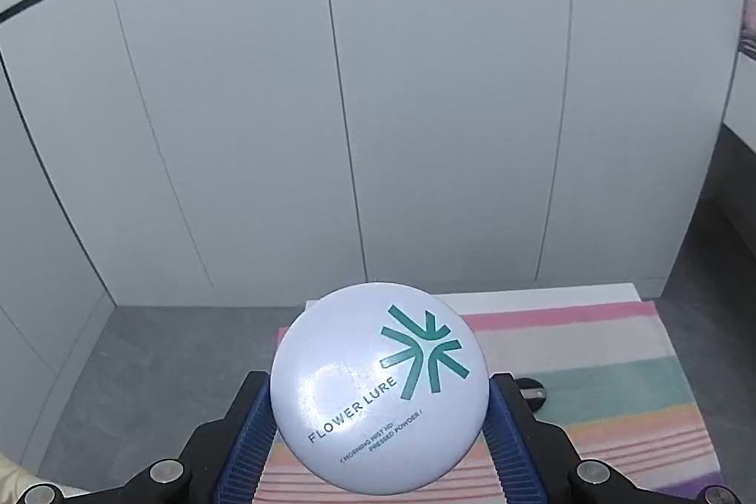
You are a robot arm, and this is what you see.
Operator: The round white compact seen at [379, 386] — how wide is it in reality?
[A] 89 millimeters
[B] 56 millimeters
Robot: [B] 56 millimeters
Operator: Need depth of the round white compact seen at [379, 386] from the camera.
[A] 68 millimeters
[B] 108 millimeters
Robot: [B] 108 millimeters
